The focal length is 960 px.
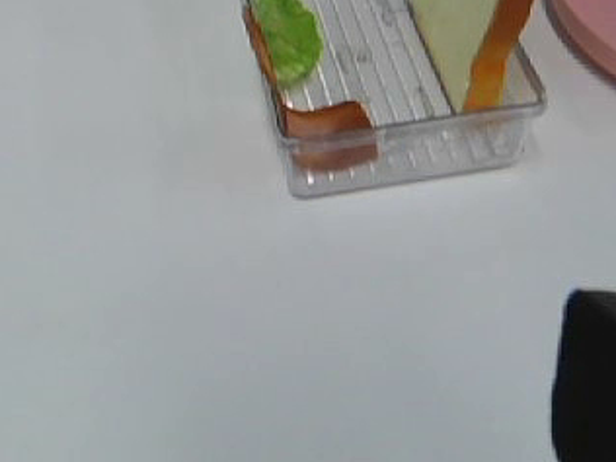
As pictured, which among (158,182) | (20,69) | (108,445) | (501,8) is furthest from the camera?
(20,69)

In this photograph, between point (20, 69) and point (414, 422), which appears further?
point (20, 69)

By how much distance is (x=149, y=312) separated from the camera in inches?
17.88

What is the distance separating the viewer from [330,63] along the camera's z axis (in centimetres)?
55.3

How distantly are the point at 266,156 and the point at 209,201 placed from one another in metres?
0.041

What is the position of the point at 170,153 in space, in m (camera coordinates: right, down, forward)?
(-0.074, -0.041, 0.512)

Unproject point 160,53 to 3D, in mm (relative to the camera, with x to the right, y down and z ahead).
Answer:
(-87, -104, 557)

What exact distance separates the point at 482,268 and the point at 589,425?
0.359 metres

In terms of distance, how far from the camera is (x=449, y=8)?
0.517m

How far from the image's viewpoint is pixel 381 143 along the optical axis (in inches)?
18.65

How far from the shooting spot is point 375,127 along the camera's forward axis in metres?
0.461

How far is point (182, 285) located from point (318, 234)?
0.237ft

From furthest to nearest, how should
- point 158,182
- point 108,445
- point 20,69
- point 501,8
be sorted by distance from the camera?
point 20,69, point 158,182, point 501,8, point 108,445

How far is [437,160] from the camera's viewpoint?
0.494 m

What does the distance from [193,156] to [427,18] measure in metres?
0.160

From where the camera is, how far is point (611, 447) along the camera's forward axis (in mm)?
112

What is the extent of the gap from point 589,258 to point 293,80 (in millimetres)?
181

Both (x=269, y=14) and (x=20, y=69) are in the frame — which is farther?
(x=20, y=69)

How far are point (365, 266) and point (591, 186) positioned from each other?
0.416ft

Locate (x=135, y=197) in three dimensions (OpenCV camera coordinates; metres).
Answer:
(-0.089, -0.017, 0.494)

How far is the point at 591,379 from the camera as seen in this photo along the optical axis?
0.115m

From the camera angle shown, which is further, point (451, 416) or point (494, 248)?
point (494, 248)

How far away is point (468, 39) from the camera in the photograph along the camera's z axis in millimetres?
495
